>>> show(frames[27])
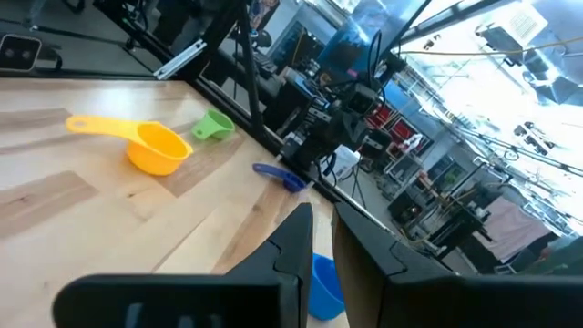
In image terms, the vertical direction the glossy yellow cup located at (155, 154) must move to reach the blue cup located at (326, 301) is down.
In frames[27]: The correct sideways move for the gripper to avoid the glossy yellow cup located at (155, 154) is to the right.
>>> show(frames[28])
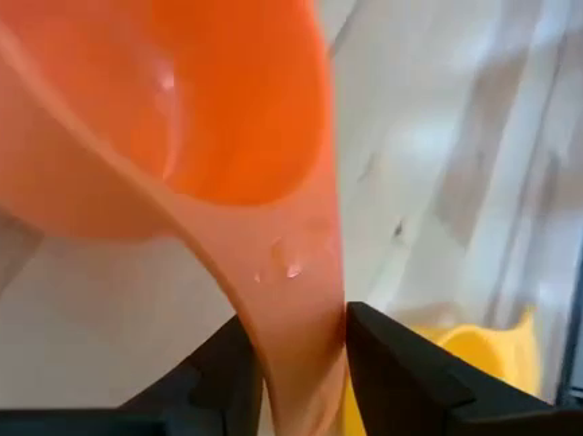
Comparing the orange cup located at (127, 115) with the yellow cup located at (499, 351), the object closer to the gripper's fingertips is the orange cup.
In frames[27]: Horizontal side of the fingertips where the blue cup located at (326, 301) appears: right
